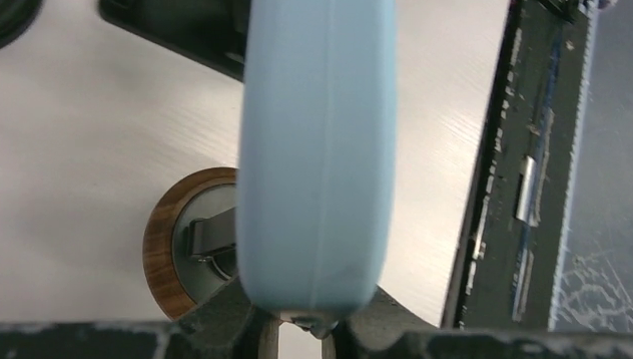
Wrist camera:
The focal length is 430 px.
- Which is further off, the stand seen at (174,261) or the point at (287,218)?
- the stand seen at (174,261)
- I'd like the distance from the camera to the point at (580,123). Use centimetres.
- approximately 50.5 cm
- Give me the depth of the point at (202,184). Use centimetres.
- approximately 22.3 cm
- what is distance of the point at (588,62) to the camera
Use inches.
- approximately 20.9 in
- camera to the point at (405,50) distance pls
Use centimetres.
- approximately 39.0 cm
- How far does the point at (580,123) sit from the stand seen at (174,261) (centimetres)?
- approximately 48.9 cm
